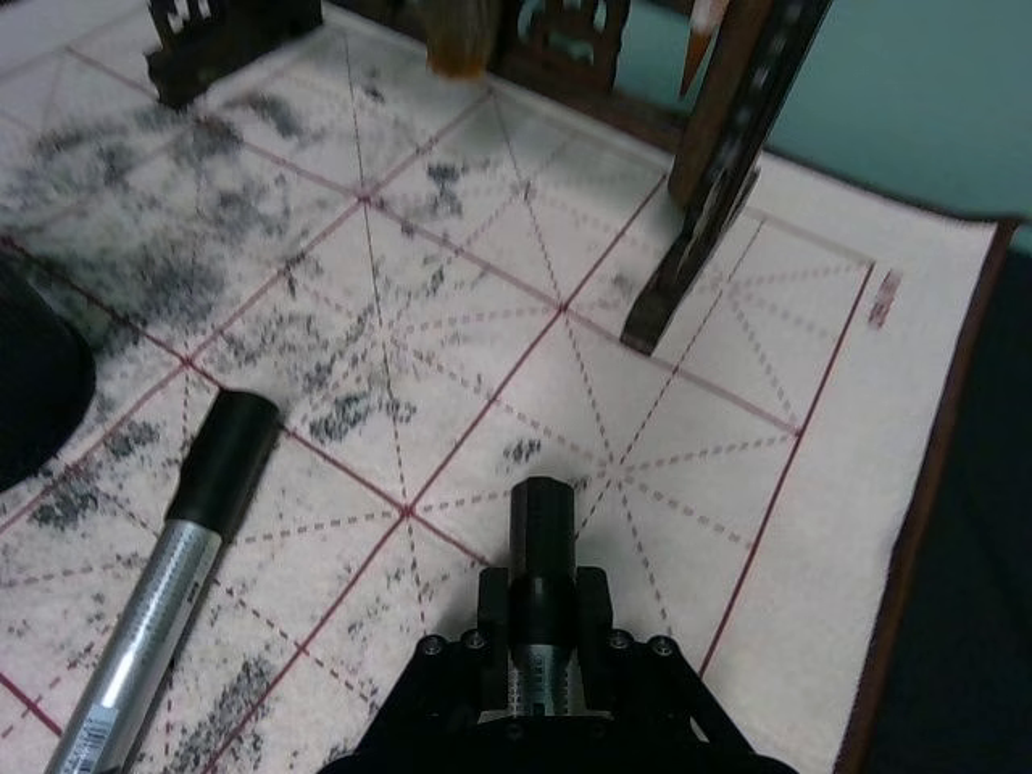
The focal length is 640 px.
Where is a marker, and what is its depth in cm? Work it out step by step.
Location: (162, 599)
Edge pixels: (138, 577), (196, 603)
Span in pixels = sqrt((196 - 138)^2 + (603 - 577)^2) = 64 px
Actual span ≈ 1.7 cm
Distance from the camera = focal length * actual span / span in pixels = 640 * 1.7 / 64 = 17.0 cm
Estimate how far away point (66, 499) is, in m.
0.20
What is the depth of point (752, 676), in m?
0.18
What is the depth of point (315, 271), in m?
0.25
